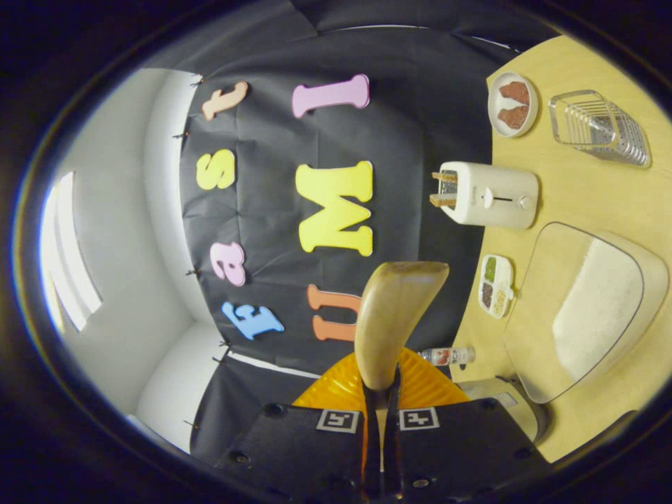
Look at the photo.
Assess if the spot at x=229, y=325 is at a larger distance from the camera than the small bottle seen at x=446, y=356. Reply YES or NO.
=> YES
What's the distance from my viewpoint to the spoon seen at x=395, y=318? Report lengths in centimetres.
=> 8.2 centimetres
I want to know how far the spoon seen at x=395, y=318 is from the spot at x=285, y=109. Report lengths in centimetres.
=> 94.9 centimetres
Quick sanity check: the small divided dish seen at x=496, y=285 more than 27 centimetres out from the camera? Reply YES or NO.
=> YES
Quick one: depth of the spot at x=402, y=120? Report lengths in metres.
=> 0.596 metres
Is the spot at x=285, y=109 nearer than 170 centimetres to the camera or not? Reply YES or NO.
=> YES
